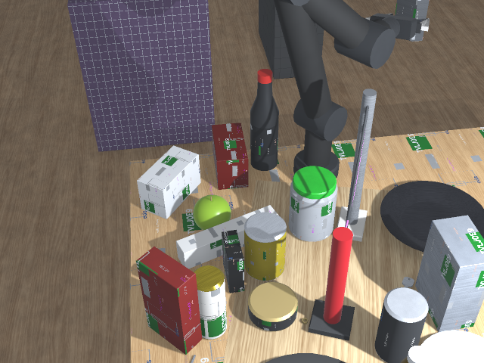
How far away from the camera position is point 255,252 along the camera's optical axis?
109.2 cm

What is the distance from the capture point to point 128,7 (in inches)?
88.36

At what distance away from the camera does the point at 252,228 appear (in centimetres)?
108.8

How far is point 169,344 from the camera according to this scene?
1.042m

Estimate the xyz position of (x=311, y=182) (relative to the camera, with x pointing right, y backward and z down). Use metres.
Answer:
(0.128, -1.149, 0.002)

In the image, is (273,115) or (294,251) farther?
(273,115)

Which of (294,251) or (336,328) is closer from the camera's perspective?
(336,328)

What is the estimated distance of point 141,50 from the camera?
7.751ft

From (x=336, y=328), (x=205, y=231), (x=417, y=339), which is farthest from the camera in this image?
(x=205, y=231)

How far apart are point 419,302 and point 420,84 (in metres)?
2.235

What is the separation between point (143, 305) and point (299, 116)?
0.480 metres

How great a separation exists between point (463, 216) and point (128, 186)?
5.486 ft

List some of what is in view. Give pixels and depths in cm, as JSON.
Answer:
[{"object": "box", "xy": [452, 273], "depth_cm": 96.8}]

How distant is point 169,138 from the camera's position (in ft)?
8.694

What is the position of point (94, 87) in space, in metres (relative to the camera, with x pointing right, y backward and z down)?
(-0.576, -2.439, -0.367)

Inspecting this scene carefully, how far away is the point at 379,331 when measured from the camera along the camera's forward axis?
99.0 centimetres

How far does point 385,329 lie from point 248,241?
273 mm

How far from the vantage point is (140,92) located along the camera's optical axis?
2.483 meters
